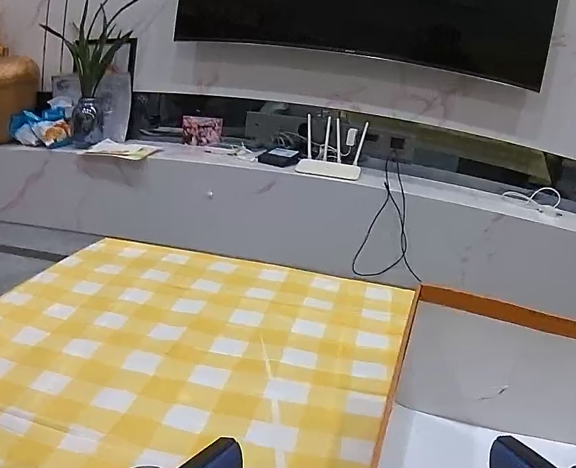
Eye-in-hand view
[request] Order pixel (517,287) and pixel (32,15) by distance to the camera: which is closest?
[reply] Going with pixel (517,287).
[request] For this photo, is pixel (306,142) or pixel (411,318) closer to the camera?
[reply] Pixel (411,318) is the nearer one.
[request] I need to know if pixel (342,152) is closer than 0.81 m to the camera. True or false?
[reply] false
